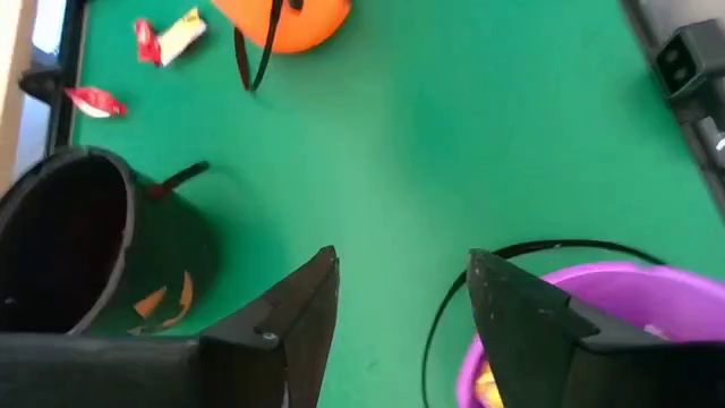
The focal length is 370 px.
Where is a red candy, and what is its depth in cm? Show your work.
Pixel: (94, 101)
Endpoints: (96, 88), (96, 117)
Size in pixels = 117 - 88 = 29 px
True size ≈ 4.0 cm
Distance = focal length * true size / size in pixels = 370 * 4.0 / 29 = 51.0 cm
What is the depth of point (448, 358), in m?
0.32
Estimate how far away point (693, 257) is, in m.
0.29
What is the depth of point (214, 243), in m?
0.39
